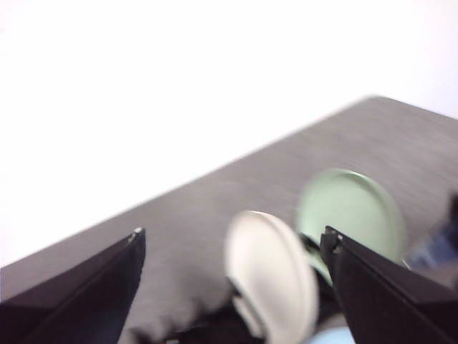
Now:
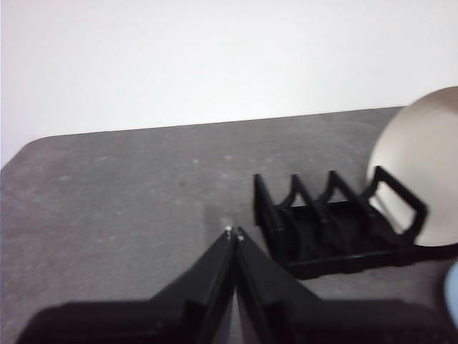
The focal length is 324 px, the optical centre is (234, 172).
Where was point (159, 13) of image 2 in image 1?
[2, 157]
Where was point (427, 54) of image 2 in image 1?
[268, 105]
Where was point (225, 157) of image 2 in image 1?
hidden
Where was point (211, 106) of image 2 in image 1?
[89, 210]
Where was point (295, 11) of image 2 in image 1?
[139, 112]
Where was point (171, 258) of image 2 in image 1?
out of view
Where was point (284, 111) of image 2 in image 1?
[162, 188]
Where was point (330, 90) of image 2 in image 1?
[197, 158]
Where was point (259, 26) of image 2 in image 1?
[109, 134]
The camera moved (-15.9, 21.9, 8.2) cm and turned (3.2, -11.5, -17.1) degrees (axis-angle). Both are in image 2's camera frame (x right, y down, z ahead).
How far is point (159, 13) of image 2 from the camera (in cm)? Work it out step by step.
Same point in image 1: (2, 157)
Lens distortion: small
Corrected for the turn = (2, 157) rotated by (-3.2, 11.5, 17.1) degrees = (99, 125)
Disparity in y = 125 − 13 = 112 px
Pixels from centre = 125 − 172 = -47 px
Depth = (focal length × move down − pixels from centre × move ahead) / disparity = (324 × 21.9 − (-47) × 8.2) / 112 = (7095.6 − (-385.4)) / 112 = 7481 / 112 = 66.8 cm
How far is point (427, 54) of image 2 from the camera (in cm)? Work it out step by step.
Same point in image 1: (268, 105)
Lens distortion: small
Corrected for the turn = (268, 105) rotated by (-3.2, 11.5, 17.1) degrees = (351, 144)
Disparity in y = 144 − 54 = 90 px
Pixels from centre = 144 − 172 = -28 px
Depth = (focal length × move down − pixels from centre × move ahead) / disparity = (324 × 21.9 − (-28) × 8.2) / 90 = (7095.6 − (-229.6)) / 90 = 7325.2 / 90 = 81.4 cm
